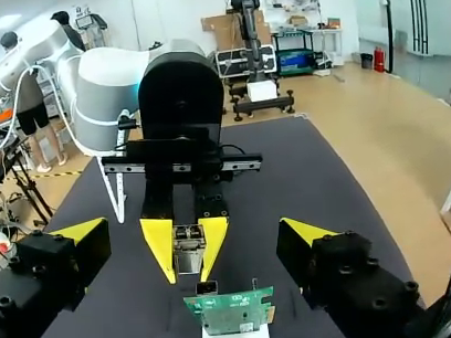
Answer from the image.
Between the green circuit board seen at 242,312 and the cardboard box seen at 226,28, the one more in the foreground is the green circuit board.
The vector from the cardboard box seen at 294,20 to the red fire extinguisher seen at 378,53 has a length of 1645 mm.
